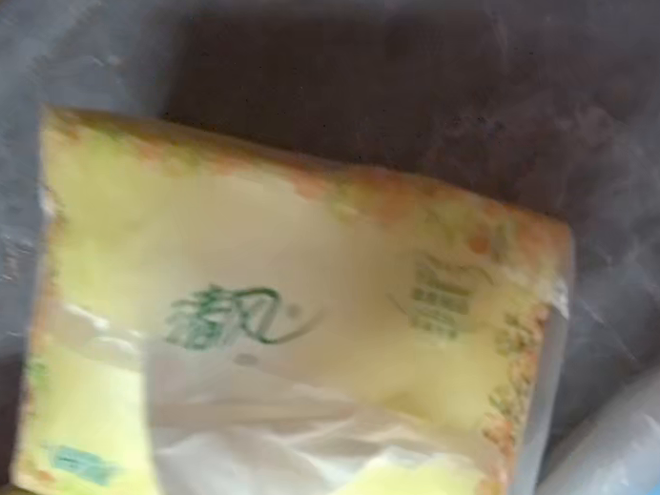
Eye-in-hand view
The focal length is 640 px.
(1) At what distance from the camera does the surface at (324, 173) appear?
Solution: That's 5.4 in.
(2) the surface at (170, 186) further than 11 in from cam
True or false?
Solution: false
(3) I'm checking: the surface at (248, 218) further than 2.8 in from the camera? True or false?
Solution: true
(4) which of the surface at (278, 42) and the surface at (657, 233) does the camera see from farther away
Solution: I think the surface at (278, 42).
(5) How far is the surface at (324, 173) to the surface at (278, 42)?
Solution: It comes to 2.4 in.
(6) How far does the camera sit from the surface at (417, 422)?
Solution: 5.0 in, roughly.
